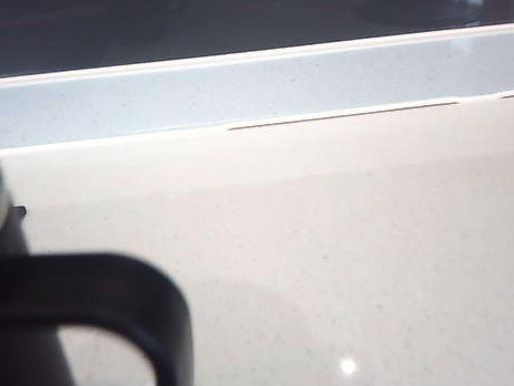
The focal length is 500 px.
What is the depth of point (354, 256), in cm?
25.2
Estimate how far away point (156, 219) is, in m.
0.299
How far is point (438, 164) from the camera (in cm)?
33.0
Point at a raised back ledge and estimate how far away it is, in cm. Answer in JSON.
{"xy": [243, 76], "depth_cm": 40.0}
